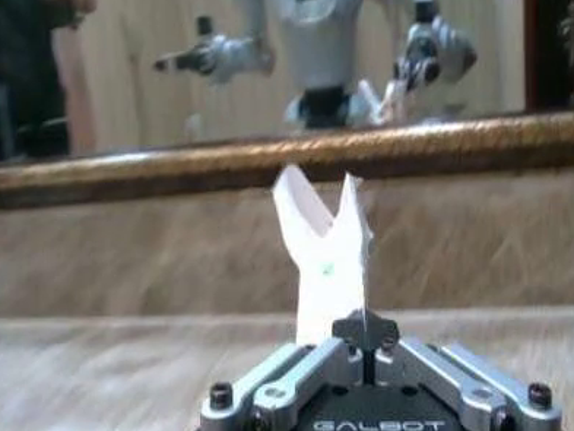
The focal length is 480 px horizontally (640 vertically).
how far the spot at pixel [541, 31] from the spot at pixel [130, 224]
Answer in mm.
1309mm
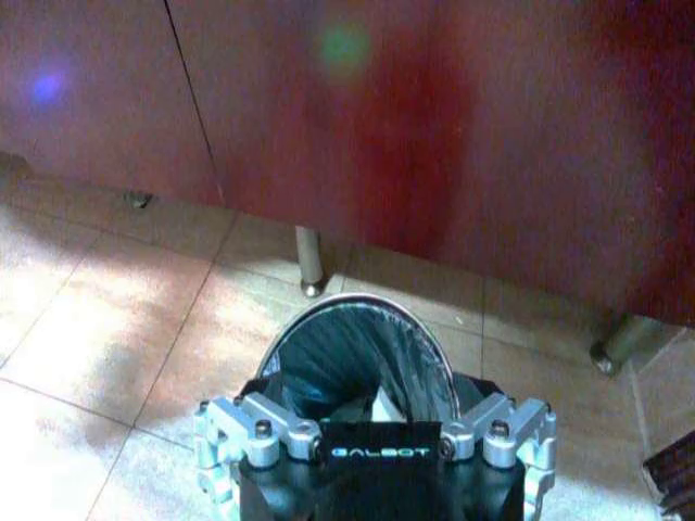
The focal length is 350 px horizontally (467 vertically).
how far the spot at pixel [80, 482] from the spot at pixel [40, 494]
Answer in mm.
63mm
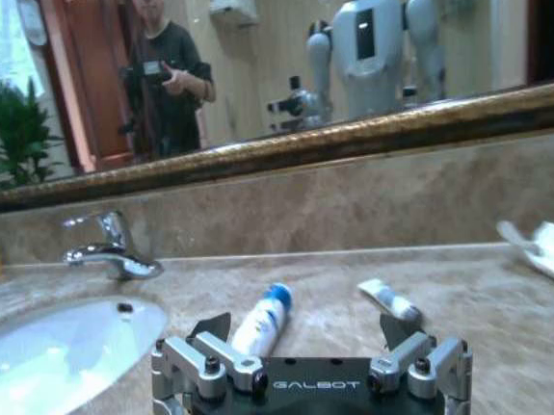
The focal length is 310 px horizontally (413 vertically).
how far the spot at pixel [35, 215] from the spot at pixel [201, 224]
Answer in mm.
555mm
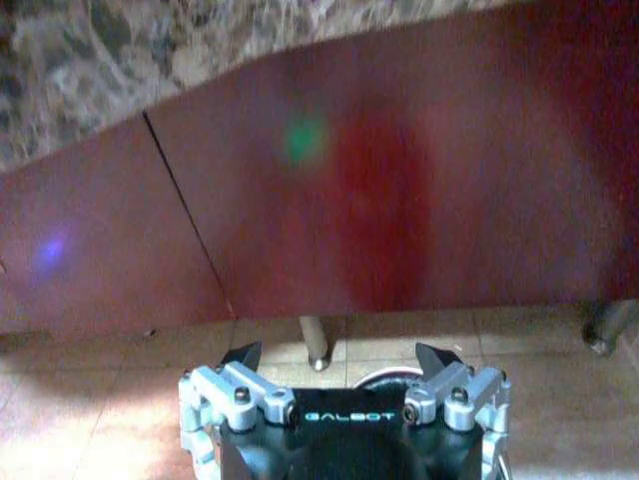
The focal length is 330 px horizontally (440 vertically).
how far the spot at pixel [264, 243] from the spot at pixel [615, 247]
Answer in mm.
510mm
